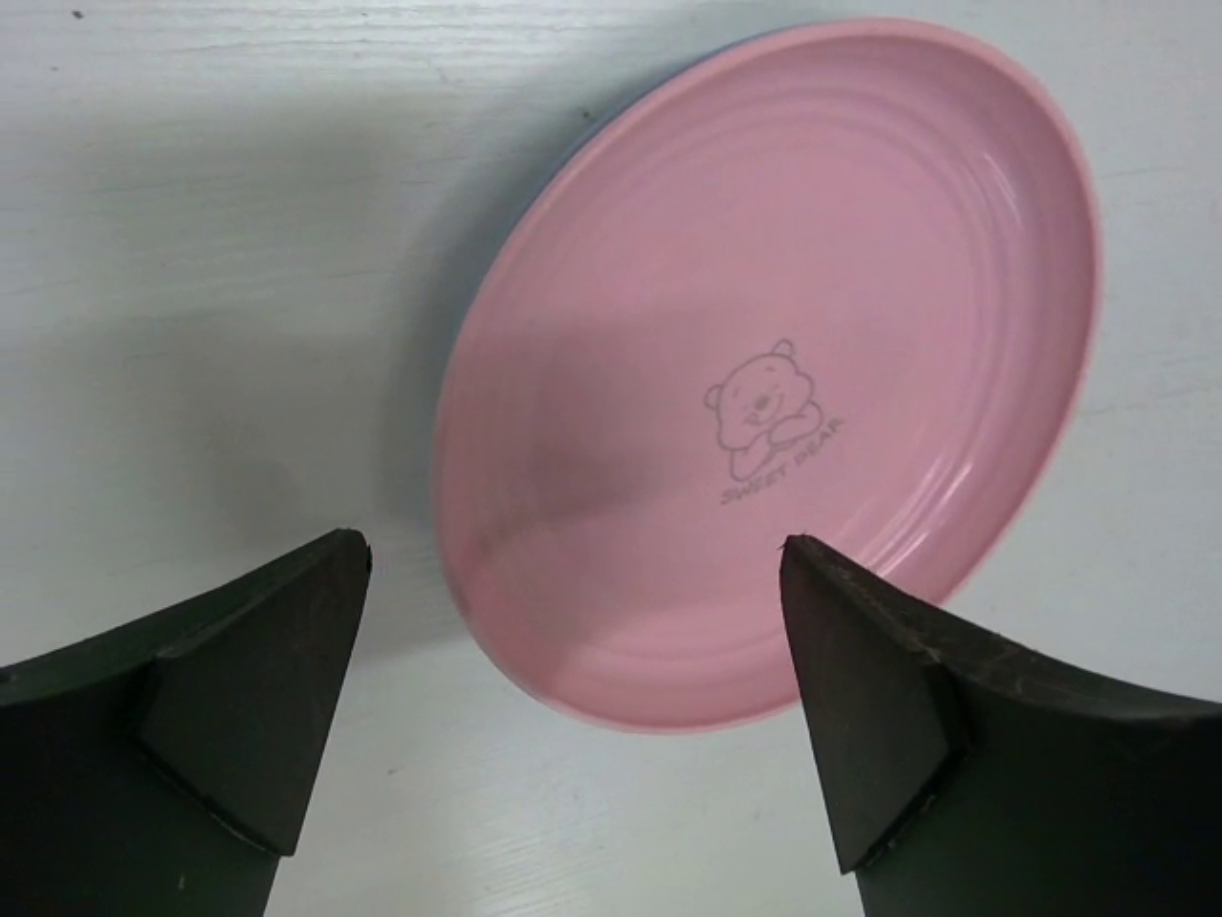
### Judging by the image, how wide do you think the pink plate @ (795, 304) is?
19.5 centimeters

### Report the depth value at the pink plate @ (795, 304).
20.8 centimeters

